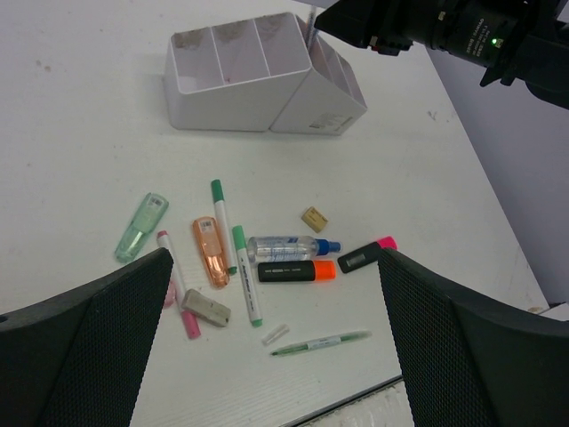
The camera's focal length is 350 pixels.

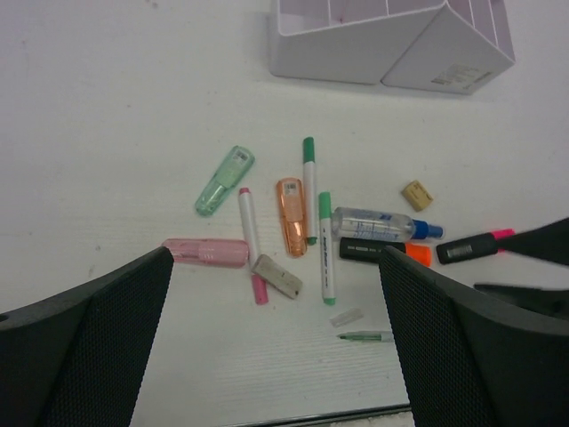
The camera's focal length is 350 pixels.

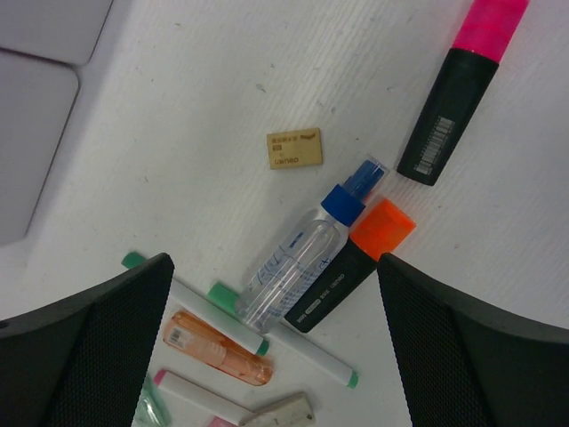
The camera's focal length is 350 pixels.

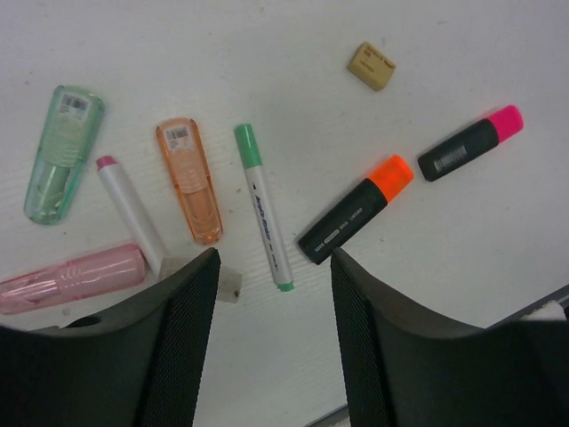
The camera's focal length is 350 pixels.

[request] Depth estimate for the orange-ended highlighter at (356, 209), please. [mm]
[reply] 259
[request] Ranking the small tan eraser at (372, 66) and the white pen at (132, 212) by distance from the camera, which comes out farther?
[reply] small tan eraser
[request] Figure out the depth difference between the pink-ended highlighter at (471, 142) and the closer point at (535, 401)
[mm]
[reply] 255
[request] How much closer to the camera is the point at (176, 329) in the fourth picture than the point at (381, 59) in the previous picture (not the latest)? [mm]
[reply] 107
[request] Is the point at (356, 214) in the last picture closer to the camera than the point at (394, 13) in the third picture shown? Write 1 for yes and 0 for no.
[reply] 0
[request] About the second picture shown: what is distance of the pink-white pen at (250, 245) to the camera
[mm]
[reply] 359
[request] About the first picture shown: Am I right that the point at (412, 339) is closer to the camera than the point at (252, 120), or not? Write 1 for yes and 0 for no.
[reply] 1
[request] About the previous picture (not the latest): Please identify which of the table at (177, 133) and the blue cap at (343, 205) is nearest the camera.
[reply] blue cap
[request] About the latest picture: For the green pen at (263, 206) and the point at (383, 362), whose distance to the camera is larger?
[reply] green pen at (263, 206)
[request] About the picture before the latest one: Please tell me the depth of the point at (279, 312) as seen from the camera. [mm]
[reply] 219
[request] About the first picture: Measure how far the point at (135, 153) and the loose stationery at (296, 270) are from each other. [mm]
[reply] 244
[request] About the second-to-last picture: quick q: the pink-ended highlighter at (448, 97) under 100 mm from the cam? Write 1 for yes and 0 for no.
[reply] 0
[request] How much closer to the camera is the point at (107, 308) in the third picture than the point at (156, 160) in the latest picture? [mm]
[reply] 140
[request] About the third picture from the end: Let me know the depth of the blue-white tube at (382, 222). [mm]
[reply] 375
